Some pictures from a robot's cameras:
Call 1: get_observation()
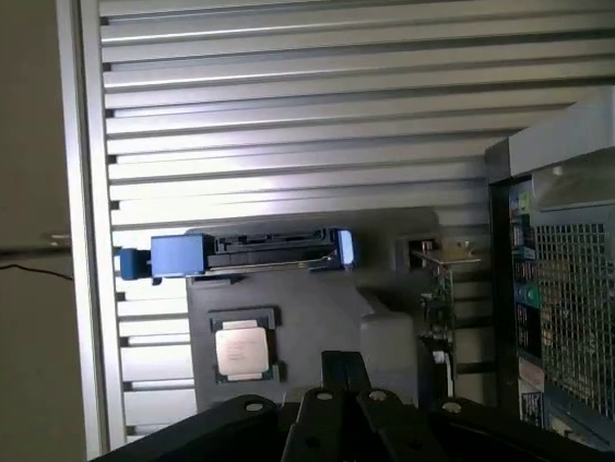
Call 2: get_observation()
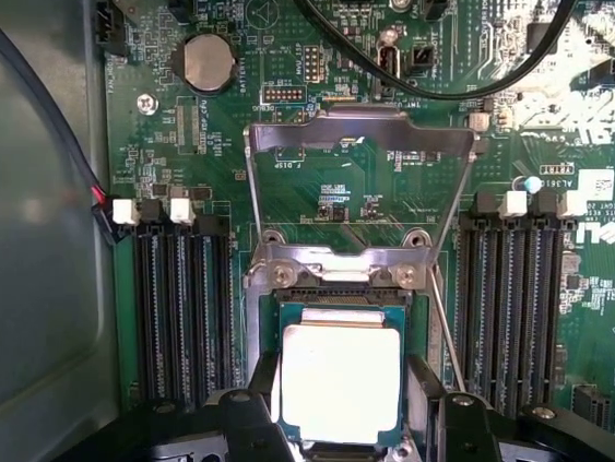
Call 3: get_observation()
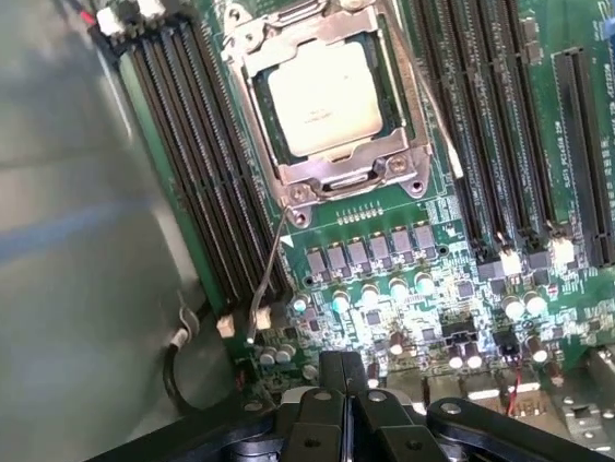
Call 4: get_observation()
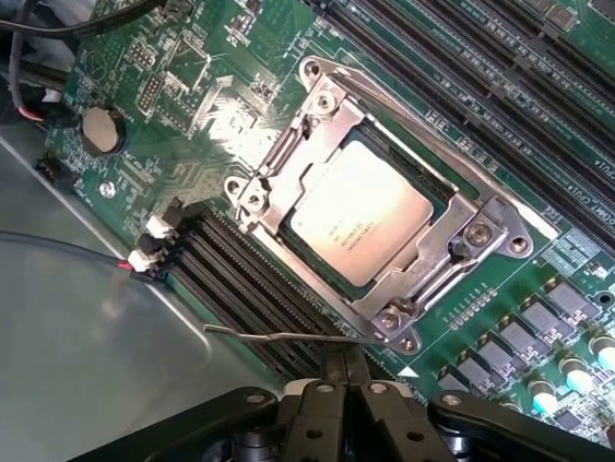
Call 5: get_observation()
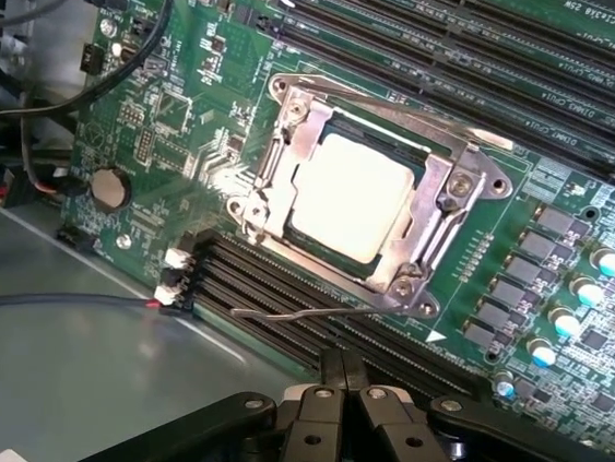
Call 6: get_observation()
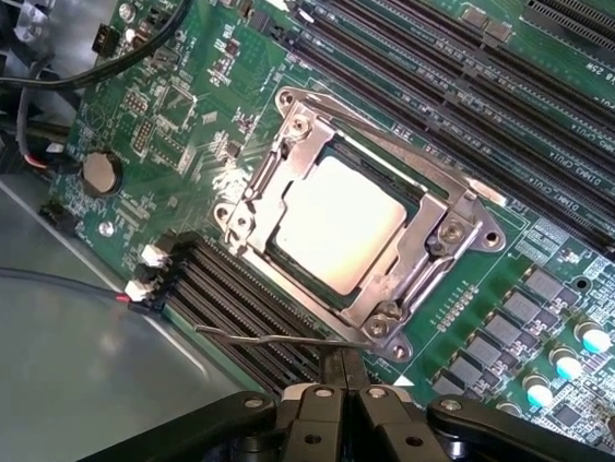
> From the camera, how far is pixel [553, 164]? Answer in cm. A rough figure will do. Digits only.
14
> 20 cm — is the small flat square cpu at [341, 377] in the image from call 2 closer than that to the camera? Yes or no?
yes
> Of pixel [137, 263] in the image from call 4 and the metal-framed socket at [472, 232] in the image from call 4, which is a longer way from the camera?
pixel [137, 263] in the image from call 4
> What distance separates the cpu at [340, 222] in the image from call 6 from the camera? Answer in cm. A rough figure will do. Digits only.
16
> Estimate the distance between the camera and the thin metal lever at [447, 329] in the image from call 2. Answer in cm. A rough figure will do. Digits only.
16
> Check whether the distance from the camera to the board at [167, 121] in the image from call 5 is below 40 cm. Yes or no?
yes
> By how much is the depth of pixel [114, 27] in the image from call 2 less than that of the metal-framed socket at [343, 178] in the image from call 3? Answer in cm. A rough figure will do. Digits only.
4
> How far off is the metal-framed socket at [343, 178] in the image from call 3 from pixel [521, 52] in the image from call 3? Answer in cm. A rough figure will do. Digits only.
9
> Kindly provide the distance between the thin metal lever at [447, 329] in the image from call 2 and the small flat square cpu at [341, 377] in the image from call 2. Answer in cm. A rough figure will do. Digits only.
5
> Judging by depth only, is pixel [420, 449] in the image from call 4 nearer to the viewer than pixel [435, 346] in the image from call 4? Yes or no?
yes
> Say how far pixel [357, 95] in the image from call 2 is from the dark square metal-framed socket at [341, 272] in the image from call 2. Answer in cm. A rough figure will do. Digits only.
7
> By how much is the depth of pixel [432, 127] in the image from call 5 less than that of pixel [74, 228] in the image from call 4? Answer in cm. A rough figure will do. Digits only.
4
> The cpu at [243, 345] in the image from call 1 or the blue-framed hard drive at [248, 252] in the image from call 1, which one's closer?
blue-framed hard drive
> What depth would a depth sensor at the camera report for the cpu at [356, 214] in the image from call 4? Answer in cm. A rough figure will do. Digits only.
15
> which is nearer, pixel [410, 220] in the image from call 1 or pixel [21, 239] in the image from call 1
pixel [410, 220] in the image from call 1
